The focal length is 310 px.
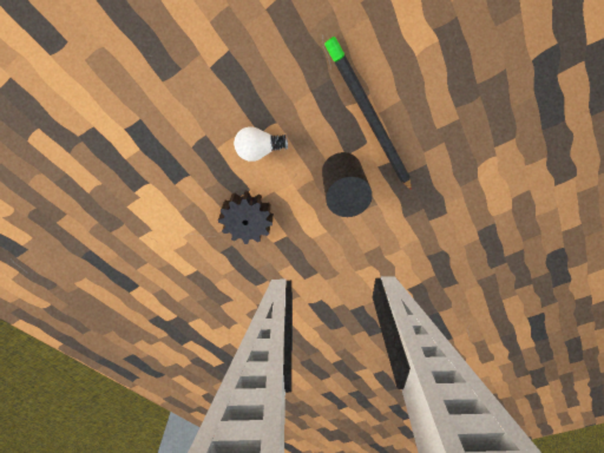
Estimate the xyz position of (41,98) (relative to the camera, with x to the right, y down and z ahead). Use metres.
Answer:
(-0.186, -0.091, 0.224)

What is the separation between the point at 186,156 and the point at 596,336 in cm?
52.1

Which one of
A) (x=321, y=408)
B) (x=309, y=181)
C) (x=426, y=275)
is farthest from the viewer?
(x=321, y=408)

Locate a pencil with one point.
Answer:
(367, 109)

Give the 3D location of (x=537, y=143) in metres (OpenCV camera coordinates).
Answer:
(0.186, -0.066, 0.248)

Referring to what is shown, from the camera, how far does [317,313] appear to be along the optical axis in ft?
1.181

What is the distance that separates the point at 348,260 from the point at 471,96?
0.173 metres

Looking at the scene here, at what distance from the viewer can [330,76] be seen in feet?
0.715

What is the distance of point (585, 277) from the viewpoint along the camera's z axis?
333 millimetres

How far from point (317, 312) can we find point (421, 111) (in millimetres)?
234

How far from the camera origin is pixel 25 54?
0.682 feet

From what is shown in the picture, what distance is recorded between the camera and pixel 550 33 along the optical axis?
205 millimetres

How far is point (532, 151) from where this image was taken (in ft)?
0.825

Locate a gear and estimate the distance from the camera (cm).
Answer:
[245,217], 26.7 cm

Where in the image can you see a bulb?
(257,143)

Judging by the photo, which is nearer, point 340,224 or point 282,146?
point 282,146

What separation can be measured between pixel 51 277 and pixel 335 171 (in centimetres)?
31.3

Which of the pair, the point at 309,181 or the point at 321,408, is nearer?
the point at 309,181

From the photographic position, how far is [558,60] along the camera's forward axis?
0.703ft

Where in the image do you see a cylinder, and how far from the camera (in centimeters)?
(346, 185), 21.7 centimeters

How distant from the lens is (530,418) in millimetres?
517
